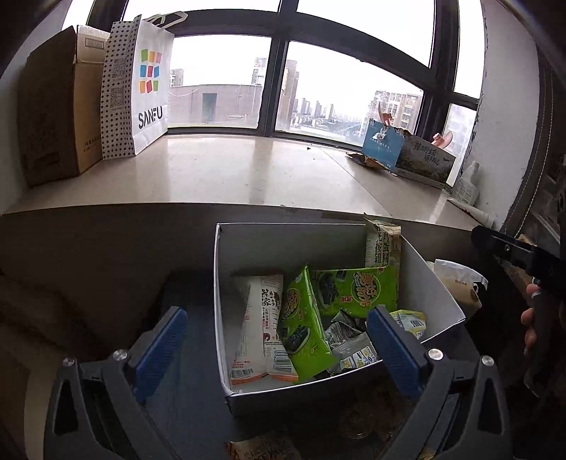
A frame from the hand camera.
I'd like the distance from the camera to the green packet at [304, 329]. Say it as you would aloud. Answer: twenty-four centimetres
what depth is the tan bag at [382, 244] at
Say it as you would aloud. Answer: twenty-nine centimetres
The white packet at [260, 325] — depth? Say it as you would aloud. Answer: twenty-four centimetres
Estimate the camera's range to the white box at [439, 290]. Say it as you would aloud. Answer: twenty-four centimetres
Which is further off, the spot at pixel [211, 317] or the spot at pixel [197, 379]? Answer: the spot at pixel [211, 317]
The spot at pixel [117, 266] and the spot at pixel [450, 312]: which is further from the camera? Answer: the spot at pixel [117, 266]
